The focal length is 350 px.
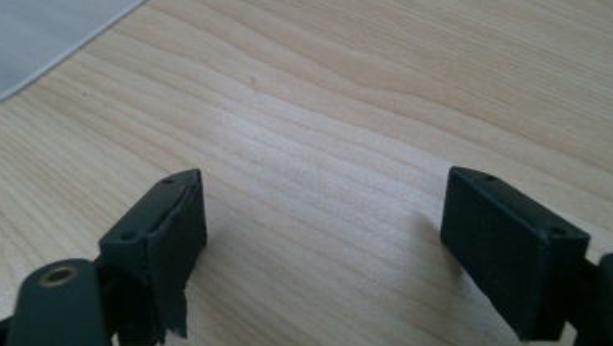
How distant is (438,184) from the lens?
0.119 m

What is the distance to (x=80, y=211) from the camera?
4.32 inches

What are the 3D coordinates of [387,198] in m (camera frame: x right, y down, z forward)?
(0.026, 0.008, 0.116)

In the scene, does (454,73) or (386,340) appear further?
(454,73)

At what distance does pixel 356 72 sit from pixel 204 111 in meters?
0.062

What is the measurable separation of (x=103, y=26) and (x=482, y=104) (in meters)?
0.161

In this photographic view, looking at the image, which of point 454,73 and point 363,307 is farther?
point 454,73

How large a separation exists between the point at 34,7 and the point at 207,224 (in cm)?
13.7

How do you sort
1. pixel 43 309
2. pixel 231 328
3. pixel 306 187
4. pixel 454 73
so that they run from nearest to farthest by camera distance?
pixel 43 309 → pixel 231 328 → pixel 306 187 → pixel 454 73

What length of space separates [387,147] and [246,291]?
6.7 cm

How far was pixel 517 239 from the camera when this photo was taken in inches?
2.72

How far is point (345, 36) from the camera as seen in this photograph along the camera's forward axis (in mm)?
151

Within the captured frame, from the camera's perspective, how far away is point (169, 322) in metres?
0.068

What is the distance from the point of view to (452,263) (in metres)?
0.107

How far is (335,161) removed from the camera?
0.122 metres

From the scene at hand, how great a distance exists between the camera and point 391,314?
3.91 inches

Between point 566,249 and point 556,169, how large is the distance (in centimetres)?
7.4

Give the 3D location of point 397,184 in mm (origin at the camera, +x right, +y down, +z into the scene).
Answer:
(30, 4, 118)

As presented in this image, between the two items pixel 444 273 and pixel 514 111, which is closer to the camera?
pixel 444 273

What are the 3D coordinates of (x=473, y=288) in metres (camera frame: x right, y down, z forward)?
(0.048, 0.033, 0.104)

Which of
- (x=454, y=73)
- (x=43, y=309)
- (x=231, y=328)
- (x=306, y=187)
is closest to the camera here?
(x=43, y=309)

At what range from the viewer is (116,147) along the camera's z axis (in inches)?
4.78

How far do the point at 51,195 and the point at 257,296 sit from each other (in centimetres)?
7.6
